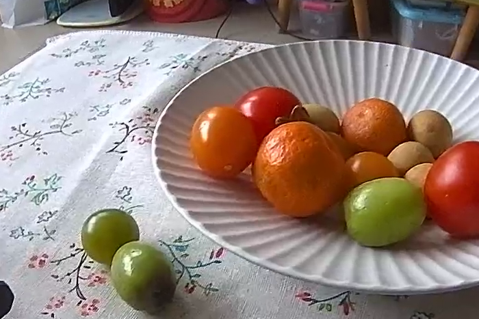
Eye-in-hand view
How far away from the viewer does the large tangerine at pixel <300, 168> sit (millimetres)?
203 millimetres
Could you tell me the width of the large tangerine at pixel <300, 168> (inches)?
1.5 inches
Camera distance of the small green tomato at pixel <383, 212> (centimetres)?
19.1 centimetres
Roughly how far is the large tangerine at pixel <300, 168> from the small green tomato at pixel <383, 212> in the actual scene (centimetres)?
3.8 centimetres
